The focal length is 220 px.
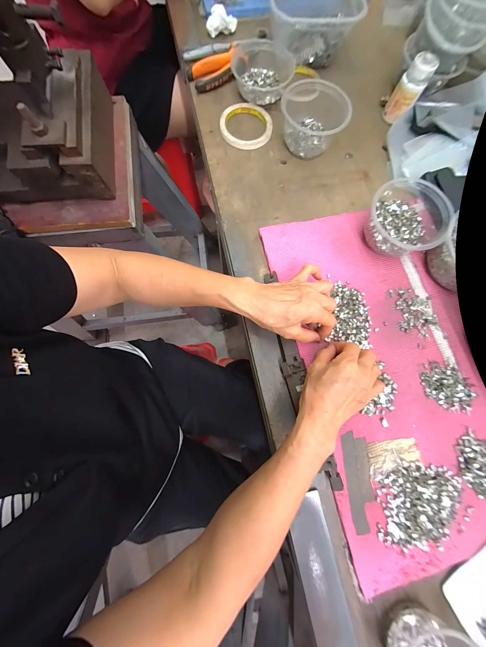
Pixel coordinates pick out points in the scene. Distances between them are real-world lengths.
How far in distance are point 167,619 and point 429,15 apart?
862mm

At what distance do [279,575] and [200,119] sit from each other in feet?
4.265

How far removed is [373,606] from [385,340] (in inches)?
13.75

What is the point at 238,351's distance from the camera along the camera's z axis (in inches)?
39.92

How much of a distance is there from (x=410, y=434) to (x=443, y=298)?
0.721ft

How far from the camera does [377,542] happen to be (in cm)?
28.7

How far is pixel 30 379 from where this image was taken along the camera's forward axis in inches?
7.06

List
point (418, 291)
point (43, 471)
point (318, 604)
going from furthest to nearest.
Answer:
point (418, 291), point (318, 604), point (43, 471)

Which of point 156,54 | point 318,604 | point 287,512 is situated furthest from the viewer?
point 156,54

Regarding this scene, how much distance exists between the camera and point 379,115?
45.1 centimetres

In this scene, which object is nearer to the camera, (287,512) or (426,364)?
(287,512)

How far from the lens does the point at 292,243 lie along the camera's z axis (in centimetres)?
36.9

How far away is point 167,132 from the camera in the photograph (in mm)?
695

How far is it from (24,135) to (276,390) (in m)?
0.522

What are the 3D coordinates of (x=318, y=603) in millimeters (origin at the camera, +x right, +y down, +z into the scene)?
(95, 351, 277)

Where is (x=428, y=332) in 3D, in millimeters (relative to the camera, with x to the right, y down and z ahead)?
(291, 14, 347)

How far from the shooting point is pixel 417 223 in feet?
1.158

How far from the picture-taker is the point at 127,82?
586 mm

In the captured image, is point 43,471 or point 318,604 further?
point 318,604

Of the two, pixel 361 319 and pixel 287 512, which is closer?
pixel 287 512

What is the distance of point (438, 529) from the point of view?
286 mm

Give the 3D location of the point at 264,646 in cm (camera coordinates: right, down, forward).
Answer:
(5.8, 88.3, 60.3)

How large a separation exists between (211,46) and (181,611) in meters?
0.841
